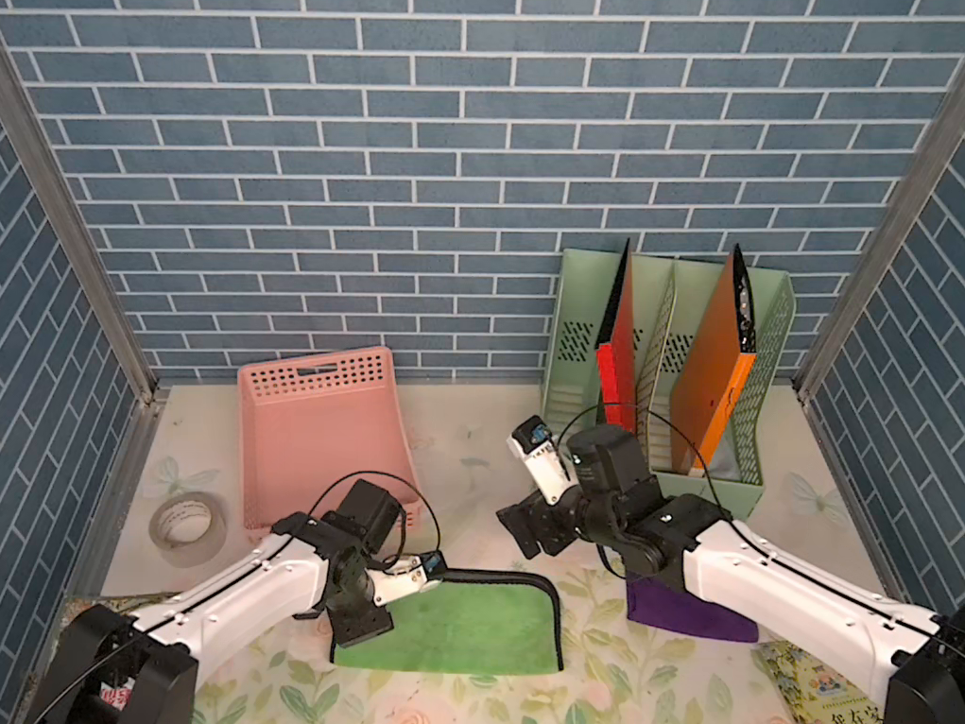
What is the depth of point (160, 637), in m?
0.47
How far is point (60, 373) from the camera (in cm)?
101.3
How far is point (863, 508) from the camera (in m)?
1.13
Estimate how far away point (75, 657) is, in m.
0.46
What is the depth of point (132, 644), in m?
0.47
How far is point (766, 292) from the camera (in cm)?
102.9
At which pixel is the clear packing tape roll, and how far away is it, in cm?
(189, 528), 102.8 cm
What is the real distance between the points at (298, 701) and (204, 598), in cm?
41.2
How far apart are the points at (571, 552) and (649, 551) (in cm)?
16.8
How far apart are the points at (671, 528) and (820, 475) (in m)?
0.65
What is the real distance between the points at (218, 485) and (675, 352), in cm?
76.8
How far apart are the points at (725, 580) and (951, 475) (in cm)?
56.2
